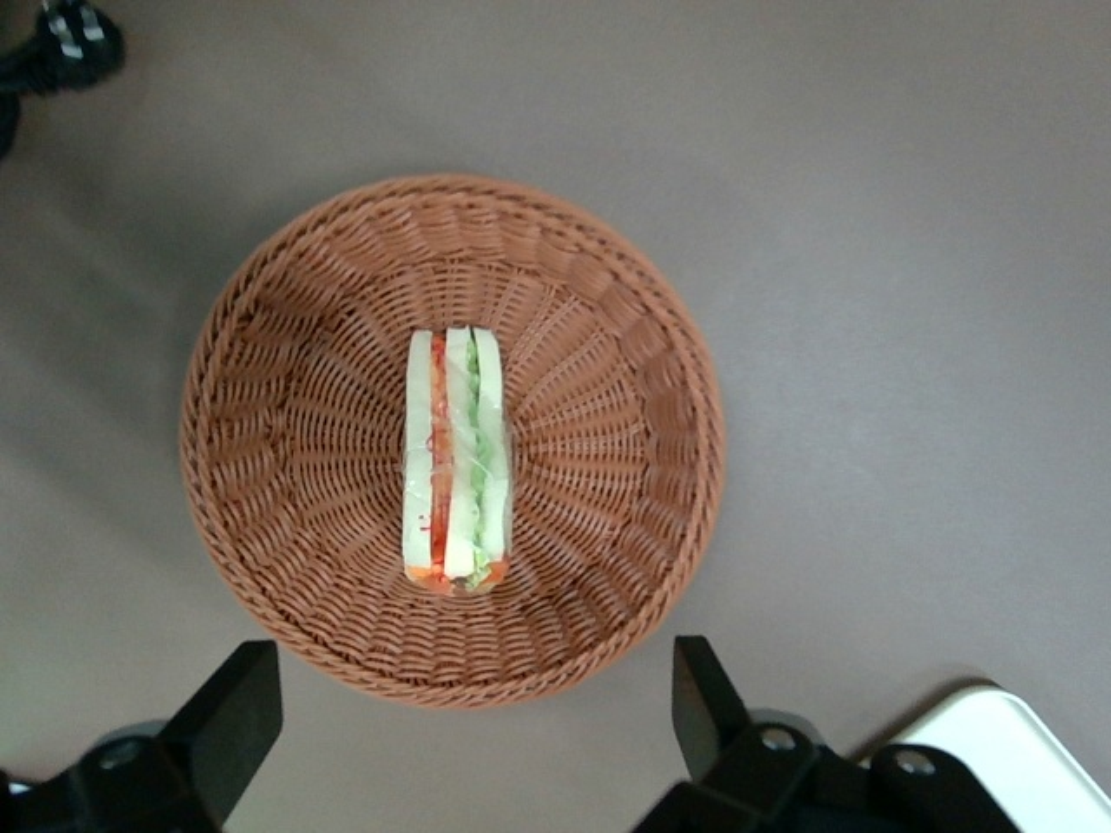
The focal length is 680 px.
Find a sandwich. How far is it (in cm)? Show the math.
Pixel: (453, 460)
Edges: (403, 459), (510, 462)
Size in pixels = sqrt((510 - 403)**2 + (462 - 459)**2) = 107 px
Actual size ~ 5.1 cm
Distance from the camera = focal length * actual size / size in pixels = 680 * 5.1 / 107 = 32.4 cm
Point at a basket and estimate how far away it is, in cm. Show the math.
Pixel: (262, 519)
Edges: (181, 441), (721, 441)
Size in pixels = 721 - 181 = 540 px
Actual size ~ 28.7 cm
Distance from the camera = focal length * actual size / size in pixels = 680 * 28.7 / 540 = 36.1 cm
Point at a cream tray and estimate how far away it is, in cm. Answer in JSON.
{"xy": [1026, 748], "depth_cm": 45.0}
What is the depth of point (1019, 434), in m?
0.411
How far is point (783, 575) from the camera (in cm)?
43.0
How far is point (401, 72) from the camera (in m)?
0.372
